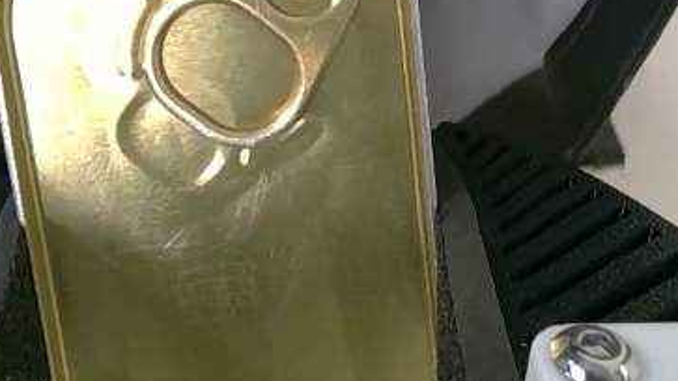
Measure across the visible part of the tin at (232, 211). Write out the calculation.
True size ≈ 5.3 cm
Opposite edges: (29, 234), (432, 190)
Size in pixels = √((432 - 29)² + (234 - 190)²) = 405 px
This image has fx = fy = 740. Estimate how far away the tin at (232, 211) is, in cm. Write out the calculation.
Depth = focal length · true size / size in pixels = 740 · 5.3 / 405 = 9.7 cm
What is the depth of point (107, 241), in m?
0.10
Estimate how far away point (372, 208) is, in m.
0.10
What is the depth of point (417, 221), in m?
0.10
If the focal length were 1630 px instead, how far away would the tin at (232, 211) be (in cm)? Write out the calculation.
Depth = focal length · true size / size in pixels = 1630 · 5.3 / 405 = 21.3 cm
